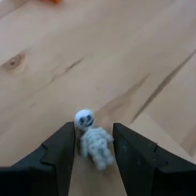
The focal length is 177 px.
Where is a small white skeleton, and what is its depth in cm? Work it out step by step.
Location: (93, 142)
Opposite edges: (90, 109), (101, 170)
Size in pixels = √((101 - 90)² + (170 - 109)²) = 62 px
Physical size ≈ 3.6 cm
Distance = focal length · physical size / size in pixels = 177 · 3.6 / 62 = 10.3 cm
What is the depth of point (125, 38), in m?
0.137
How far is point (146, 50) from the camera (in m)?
0.136
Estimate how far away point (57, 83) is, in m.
0.119
